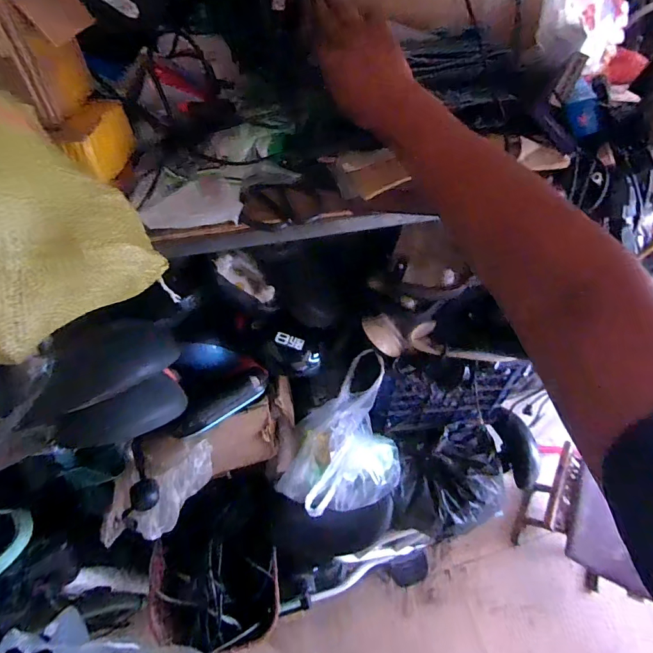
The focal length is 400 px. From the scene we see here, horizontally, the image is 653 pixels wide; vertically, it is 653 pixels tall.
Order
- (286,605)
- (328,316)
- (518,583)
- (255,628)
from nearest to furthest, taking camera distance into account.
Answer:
(328,316)
(255,628)
(286,605)
(518,583)

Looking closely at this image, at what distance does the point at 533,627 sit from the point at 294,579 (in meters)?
0.760

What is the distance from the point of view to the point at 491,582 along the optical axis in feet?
4.466

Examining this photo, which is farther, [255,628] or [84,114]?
[255,628]

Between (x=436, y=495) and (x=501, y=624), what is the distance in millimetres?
747

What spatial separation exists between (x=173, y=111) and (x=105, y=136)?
0.362 ft

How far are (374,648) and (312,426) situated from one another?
0.992 metres

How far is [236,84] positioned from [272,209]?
0.214m

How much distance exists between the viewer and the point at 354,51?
38.5 centimetres

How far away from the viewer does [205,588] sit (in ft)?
2.909

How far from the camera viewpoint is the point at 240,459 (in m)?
0.816

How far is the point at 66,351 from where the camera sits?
0.525m

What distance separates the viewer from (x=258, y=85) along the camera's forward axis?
537mm

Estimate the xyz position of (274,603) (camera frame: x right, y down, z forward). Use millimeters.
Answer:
(-108, 579, 926)

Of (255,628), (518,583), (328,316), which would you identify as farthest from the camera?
(518,583)

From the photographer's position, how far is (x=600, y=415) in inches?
8.77

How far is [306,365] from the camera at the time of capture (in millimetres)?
740

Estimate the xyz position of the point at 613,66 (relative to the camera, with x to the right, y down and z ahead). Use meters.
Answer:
(0.540, -0.488, 0.671)

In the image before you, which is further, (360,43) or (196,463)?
(196,463)

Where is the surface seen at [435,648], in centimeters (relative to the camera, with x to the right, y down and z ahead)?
(34.5, 98.8, 135.1)

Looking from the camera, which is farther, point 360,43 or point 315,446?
point 315,446

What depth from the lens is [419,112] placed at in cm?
37.3

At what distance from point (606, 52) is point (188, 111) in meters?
0.744
